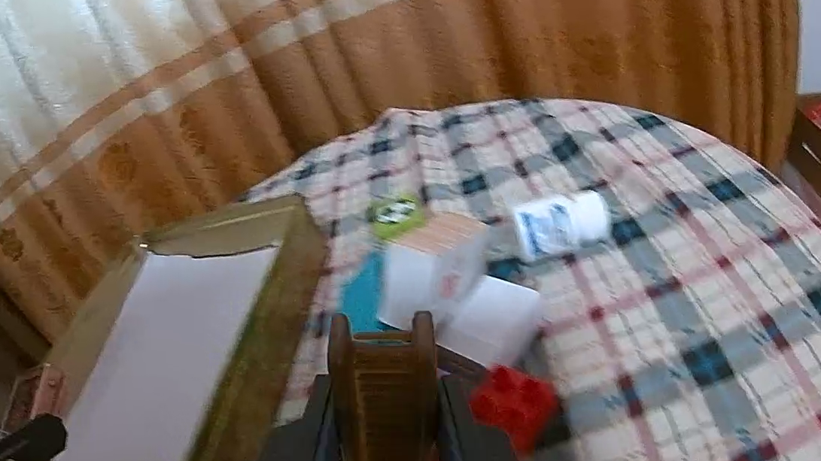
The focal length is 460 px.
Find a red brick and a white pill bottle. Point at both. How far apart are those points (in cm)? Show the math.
Red brick: pixel (512, 398), depth: about 19.0 cm
White pill bottle: pixel (559, 222), depth: about 24.6 cm
Offset across the image: about 9.3 cm
Depth offset = 24.6 - 19.0 = 5.6 cm
Total distance = sqrt(offset across the image^2 + depth offset^2) = sqrt(9.3^2 + 5.6^2) = 10.9 cm
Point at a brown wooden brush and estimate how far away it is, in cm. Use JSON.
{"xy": [382, 413], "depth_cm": 11.0}
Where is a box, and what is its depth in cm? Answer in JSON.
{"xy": [198, 323], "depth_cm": 33.4}
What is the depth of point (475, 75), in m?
0.572
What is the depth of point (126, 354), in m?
0.331
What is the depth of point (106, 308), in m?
0.358
